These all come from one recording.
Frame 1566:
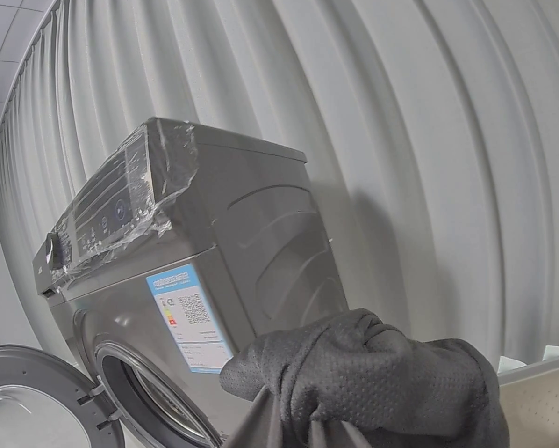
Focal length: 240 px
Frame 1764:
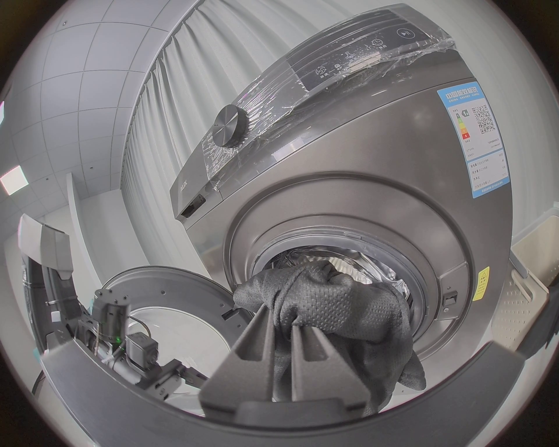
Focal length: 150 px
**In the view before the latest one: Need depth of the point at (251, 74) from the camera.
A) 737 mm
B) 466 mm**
A

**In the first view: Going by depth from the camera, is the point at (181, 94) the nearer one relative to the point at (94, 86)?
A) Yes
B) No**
A

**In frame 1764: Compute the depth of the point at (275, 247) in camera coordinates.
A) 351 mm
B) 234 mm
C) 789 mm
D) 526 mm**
B

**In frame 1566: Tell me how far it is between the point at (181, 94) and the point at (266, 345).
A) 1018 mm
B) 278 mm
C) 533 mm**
A

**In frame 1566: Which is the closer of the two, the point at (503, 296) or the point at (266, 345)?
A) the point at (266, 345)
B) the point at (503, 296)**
A

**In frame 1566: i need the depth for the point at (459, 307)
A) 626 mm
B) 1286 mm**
A

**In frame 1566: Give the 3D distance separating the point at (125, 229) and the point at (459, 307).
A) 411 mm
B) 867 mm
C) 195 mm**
B

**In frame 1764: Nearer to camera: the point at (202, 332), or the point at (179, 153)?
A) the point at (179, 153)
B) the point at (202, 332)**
B

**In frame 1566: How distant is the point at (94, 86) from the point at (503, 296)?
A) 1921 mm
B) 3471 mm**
A

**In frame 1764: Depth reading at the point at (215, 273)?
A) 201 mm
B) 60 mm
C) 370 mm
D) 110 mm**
C

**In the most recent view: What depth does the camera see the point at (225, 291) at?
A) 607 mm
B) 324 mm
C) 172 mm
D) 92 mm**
B

